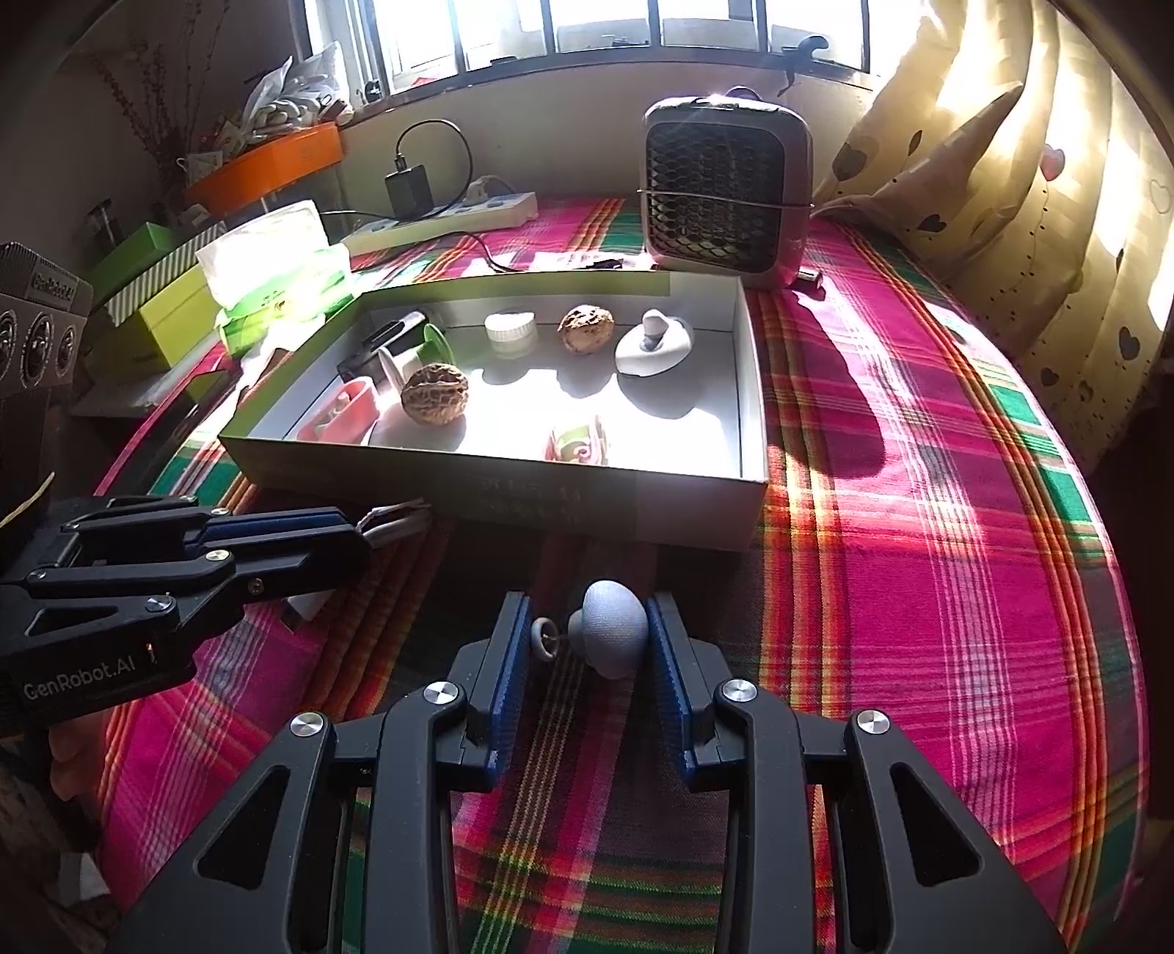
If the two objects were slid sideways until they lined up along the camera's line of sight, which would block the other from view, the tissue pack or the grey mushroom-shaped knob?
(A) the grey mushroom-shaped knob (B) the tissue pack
A
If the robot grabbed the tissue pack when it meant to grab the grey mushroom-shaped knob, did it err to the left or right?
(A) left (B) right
A
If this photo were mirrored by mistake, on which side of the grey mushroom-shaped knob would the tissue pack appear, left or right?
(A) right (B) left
A
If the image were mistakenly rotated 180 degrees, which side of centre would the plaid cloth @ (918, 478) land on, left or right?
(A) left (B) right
A
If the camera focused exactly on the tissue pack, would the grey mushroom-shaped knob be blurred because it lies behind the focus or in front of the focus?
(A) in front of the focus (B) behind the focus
A
